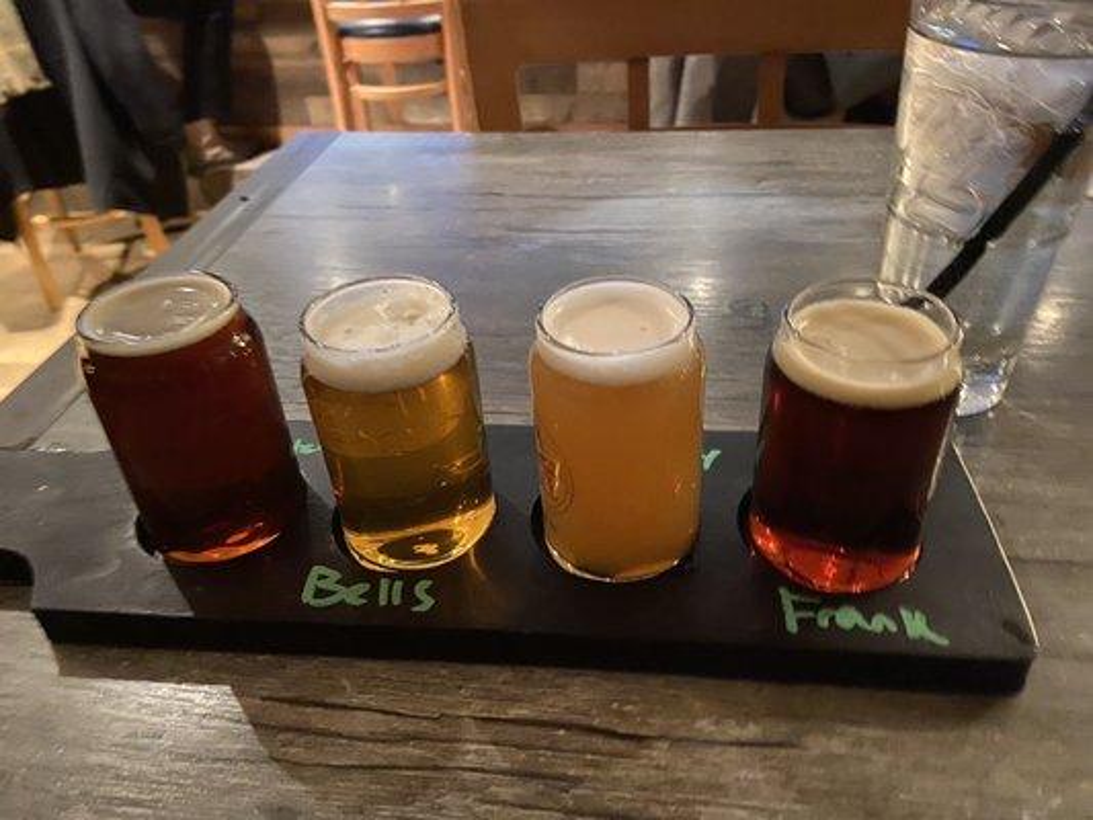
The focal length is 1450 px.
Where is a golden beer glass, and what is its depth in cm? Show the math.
Pixel: (398, 421)
Edge pixels: (370, 279), (429, 566)
Span in the image = √((429 − 370)² + (566 − 279)²) = 293 px
Physical span ≈ 9.4 cm
Depth = focal length × physical span ÷ span in the image = 1450 × 9.4 ÷ 293 = 46.5 cm
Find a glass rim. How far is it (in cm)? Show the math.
Pixel: (876, 296)
Edge pixels: (786, 306), (962, 329)
Span in the image = √((962 − 786)² + (329 − 306)²) = 177 px
Physical span ≈ 5.5 cm
Depth = focal length × physical span ÷ span in the image = 1450 × 5.5 ÷ 177 = 45.1 cm
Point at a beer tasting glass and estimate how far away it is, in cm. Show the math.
Pixel: (852, 433)
Edge pixels: (823, 589), (880, 285)
Span in the image = √((880 − 823)² + (589 − 285)²) = 309 px
Physical span ≈ 9.5 cm
Depth = focal length × physical span ÷ span in the image = 1450 × 9.5 ÷ 309 = 44.6 cm
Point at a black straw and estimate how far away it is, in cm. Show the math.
Pixel: (1009, 208)
Edge pixels: (936, 296), (1083, 117)
Span in the image = √((1083 − 936)² + (296 − 117)²) = 232 px
Physical span ≈ 8.1 cm
Depth = focal length × physical span ÷ span in the image = 1450 × 8.1 ÷ 232 = 50.6 cm
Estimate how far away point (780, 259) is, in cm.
67.5
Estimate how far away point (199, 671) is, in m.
0.46
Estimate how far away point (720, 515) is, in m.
0.49
